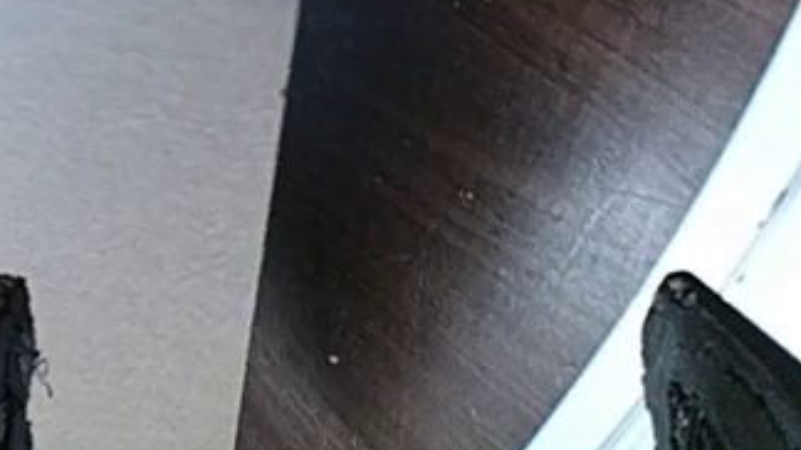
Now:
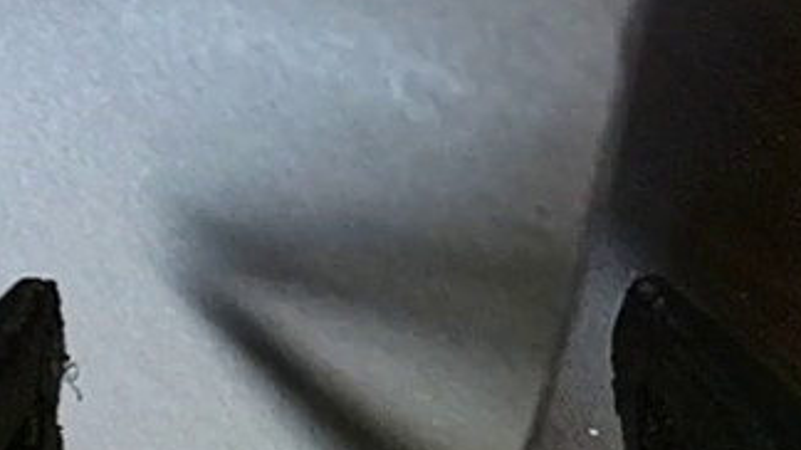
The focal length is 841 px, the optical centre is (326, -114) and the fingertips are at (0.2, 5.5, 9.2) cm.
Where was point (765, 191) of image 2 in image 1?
[471, 60]
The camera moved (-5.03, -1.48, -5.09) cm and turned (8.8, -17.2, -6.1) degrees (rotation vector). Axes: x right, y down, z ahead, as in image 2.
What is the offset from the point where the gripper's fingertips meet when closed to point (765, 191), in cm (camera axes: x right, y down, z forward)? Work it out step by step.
Same point in image 1: (471, 60)
Lens distortion: too large to triangulate
Depth ≈ 23.3 cm
Right of the camera ≈ 14.1 cm
Down from the camera ≈ 9.8 cm
From the fingertips = (right, down, depth) − fingertips = (14.1, 9.8, 23.3) − (0.2, 5.5, 9.2) = (13.9, 4.3, 14.1) cm
Would the fingertips close on that exact spot? no
